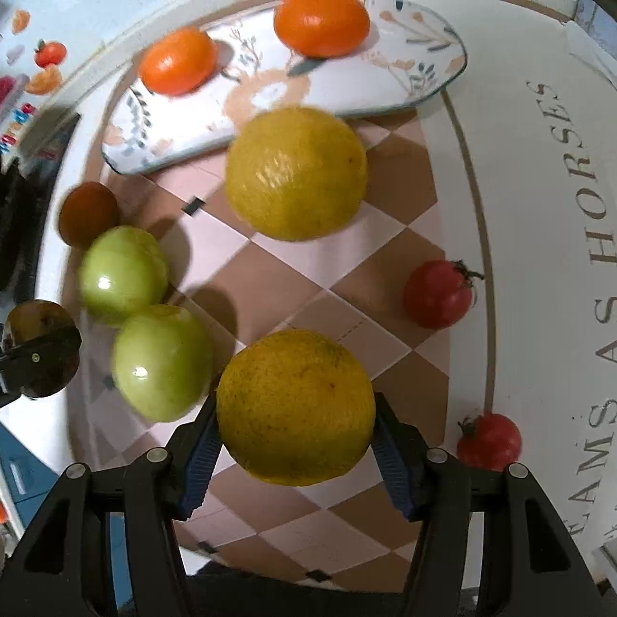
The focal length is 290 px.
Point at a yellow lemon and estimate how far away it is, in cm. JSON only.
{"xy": [296, 410], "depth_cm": 8.3}
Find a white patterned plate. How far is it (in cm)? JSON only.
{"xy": [201, 123], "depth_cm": 16.5}
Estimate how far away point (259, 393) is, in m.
0.09
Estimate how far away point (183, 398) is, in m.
0.13
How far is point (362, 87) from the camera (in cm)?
13.0
